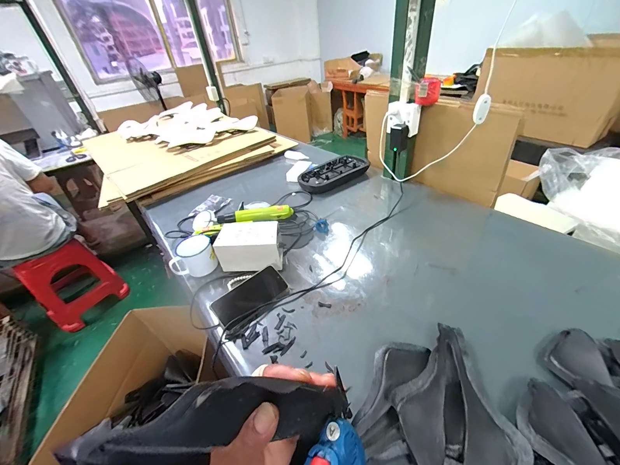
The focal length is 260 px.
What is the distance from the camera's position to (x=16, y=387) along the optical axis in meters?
1.214

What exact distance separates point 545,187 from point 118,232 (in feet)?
10.474

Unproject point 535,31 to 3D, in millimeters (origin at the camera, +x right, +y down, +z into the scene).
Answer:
(1600, -1426, 1867)

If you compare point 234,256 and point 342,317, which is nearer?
point 342,317

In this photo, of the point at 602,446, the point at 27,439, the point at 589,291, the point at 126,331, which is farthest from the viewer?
the point at 27,439

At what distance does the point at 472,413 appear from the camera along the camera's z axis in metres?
0.375

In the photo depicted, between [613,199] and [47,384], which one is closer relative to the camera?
[47,384]

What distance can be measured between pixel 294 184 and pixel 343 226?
35.7 centimetres

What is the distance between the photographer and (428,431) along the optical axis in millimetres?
368

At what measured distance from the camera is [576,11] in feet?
5.761

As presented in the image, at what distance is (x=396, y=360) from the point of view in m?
0.450

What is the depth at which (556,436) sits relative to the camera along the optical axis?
0.355 metres

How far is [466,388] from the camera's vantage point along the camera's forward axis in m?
0.404

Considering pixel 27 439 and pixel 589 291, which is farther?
pixel 27 439

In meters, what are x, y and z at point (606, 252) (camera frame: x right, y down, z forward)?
(0.684, 0.046, 0.607)

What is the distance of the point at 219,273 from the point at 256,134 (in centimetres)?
96.1

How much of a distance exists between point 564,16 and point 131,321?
10.164 feet

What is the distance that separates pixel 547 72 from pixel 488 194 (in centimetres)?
167.4

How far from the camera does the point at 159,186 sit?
1.040 meters

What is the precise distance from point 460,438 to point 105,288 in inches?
80.48

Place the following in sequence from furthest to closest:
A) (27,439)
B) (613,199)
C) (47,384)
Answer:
(613,199) > (47,384) > (27,439)

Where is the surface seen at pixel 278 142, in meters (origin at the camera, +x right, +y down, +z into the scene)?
(-0.156, -0.448, 1.309)

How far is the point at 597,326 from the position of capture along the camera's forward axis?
0.498 meters
